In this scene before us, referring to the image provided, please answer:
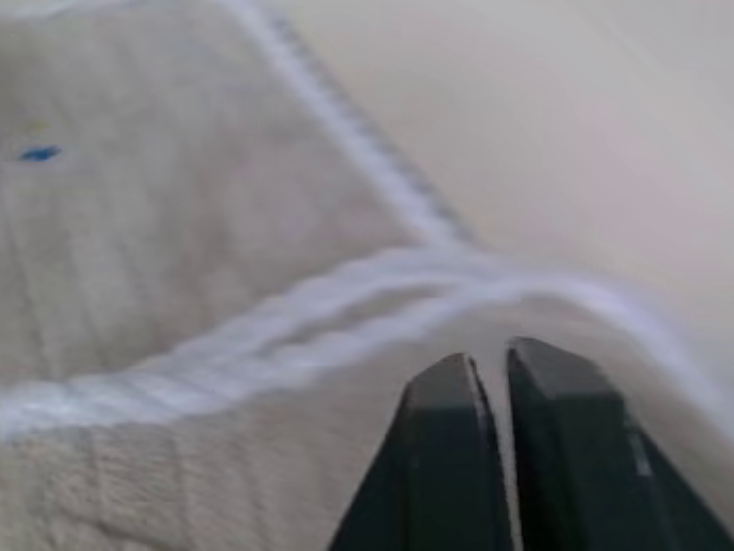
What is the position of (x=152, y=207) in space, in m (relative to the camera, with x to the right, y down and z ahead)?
(-0.053, -0.017, 0.212)

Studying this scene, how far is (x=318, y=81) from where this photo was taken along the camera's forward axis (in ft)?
0.82

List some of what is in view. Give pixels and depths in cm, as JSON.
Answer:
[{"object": "towel", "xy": [167, 226], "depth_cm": 20.6}]

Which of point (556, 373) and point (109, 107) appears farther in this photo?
point (109, 107)

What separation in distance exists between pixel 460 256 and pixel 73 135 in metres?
0.12

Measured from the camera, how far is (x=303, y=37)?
10.55 inches

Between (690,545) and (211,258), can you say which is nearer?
(690,545)

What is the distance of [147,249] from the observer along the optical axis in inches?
7.92

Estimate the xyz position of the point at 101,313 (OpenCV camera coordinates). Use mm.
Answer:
(-58, 9, 188)

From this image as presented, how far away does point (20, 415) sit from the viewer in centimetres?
17.2

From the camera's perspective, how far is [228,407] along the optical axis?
162 mm

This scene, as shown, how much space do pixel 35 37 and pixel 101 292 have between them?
0.430 feet

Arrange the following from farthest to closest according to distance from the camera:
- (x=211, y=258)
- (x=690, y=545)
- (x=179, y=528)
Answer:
(x=211, y=258) → (x=179, y=528) → (x=690, y=545)

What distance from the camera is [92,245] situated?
204 mm

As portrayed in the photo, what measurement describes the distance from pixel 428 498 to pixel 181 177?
0.17 metres

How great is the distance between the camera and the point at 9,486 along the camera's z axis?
0.16 metres

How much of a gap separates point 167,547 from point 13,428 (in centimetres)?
5.0

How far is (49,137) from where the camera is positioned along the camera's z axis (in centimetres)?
23.8
